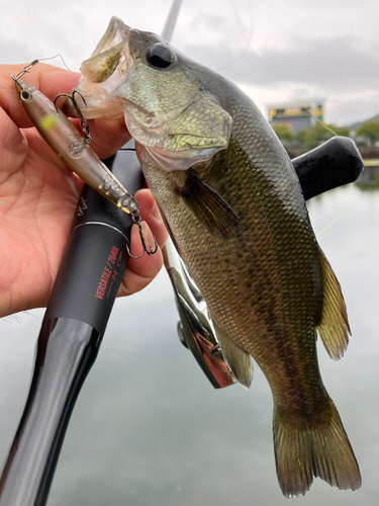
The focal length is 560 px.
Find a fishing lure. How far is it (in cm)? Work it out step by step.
Pixel: (76, 149)
Endpoints: (17, 74), (157, 248)
Size in pixels = sqrt((157 - 17)^2 + (248 - 74)^2) = 223 px
True size ≈ 9.6 cm
Distance from the camera = focal length * true size / size in pixels = 560 * 9.6 / 223 = 24.1 cm
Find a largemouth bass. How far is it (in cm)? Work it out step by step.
Pixel: (235, 237)
Endpoints: (114, 18), (357, 488)
Size in pixels = sqrt((357 - 114)^2 + (488 - 18)^2) = 529 px
True size ≈ 23.6 cm
Distance from the camera = focal length * true size / size in pixels = 560 * 23.6 / 529 = 25.0 cm
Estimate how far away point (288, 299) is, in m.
0.26
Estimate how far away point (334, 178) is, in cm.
24.7
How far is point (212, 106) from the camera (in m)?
0.24
